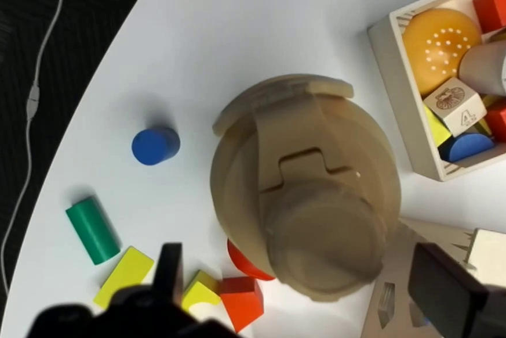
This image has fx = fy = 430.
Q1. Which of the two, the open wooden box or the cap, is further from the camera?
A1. open wooden box

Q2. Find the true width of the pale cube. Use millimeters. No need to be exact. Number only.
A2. 41

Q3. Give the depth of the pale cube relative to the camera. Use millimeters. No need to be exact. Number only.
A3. 338

